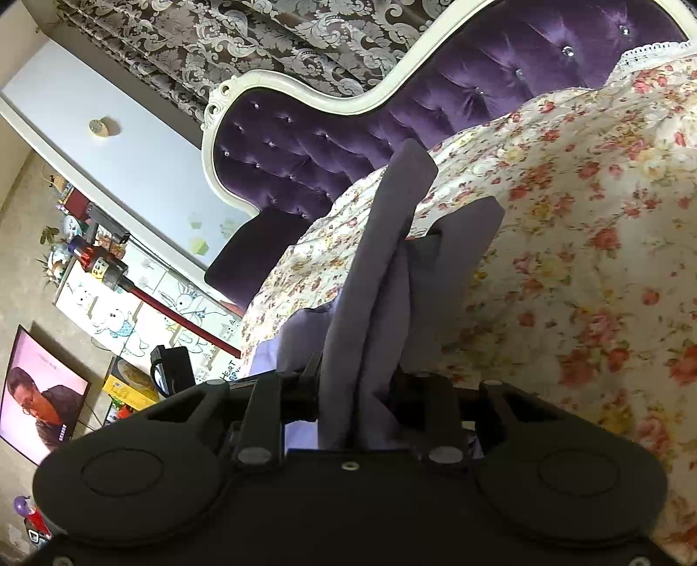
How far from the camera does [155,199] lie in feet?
3.364

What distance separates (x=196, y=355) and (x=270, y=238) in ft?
2.948

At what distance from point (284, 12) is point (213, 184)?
0.646 metres

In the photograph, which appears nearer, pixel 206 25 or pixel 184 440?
pixel 184 440

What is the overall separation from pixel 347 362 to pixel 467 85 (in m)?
0.536

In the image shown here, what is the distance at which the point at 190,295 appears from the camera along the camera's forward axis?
1.445m

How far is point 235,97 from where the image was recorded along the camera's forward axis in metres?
0.838

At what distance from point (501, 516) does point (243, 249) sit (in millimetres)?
1017

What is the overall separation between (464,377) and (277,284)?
2.088 ft

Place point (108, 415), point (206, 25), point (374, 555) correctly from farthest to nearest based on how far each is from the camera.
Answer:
1. point (108, 415)
2. point (206, 25)
3. point (374, 555)

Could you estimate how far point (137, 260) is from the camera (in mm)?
1311

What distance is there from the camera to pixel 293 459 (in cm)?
5.6

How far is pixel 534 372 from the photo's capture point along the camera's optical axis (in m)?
0.185

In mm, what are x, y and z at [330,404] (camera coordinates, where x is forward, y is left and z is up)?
(94, 7, -36)

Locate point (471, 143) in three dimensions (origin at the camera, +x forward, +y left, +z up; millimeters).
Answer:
(466, -193, 232)

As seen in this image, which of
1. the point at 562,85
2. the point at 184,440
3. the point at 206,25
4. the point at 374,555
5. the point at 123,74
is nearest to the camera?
the point at 374,555

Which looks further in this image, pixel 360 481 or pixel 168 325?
pixel 168 325

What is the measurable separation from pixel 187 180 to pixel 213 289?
0.450 meters

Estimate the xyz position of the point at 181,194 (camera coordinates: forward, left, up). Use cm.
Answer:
(106.5, 63.7, 34.2)

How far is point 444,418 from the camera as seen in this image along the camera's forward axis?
7.0 cm

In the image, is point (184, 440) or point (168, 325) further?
point (168, 325)

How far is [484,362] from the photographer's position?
0.226 m

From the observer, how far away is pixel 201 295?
145.7 cm
